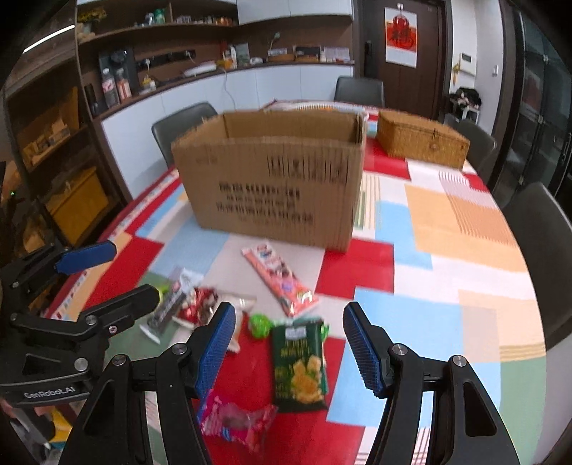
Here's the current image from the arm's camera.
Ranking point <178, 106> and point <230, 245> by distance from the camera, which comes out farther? point <178, 106>
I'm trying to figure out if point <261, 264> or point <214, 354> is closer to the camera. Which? point <214, 354>
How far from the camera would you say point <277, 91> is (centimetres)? 166.8 centimeters
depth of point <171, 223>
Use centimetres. 36.2 centimeters
